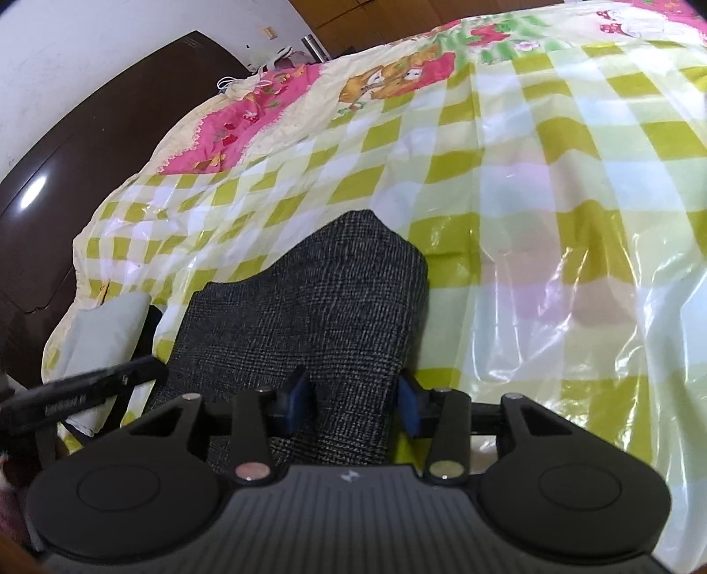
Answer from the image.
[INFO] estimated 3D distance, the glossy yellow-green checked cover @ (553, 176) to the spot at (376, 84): 54 cm.
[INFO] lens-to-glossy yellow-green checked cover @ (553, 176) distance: 20 cm.
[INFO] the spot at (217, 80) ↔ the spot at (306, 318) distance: 148 cm.
